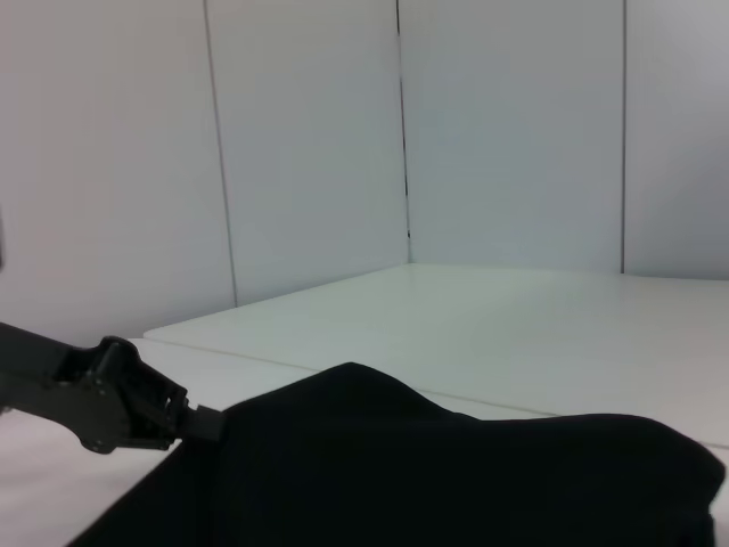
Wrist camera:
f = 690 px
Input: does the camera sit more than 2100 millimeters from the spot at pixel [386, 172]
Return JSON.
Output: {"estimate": false}
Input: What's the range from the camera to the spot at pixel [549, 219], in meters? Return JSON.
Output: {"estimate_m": 1.109}
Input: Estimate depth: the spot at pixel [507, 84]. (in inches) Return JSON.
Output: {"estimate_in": 43.6}
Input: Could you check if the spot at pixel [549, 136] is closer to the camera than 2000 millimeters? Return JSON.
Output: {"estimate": true}
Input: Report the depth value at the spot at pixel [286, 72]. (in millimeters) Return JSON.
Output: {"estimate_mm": 1056}
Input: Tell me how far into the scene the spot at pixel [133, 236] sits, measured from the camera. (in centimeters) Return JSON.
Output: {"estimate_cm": 92.4}
